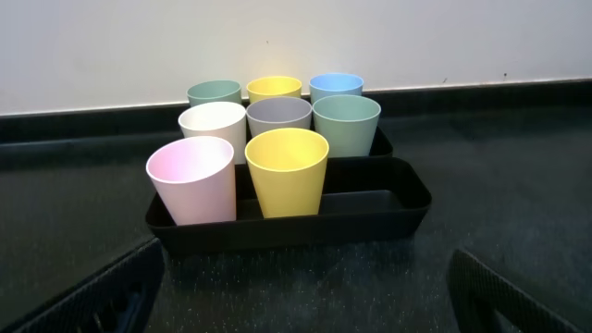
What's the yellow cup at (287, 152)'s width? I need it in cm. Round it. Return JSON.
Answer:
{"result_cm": 7}
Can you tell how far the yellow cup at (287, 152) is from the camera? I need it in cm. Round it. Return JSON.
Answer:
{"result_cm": 31}
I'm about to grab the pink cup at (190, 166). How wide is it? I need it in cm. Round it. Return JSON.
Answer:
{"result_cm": 7}
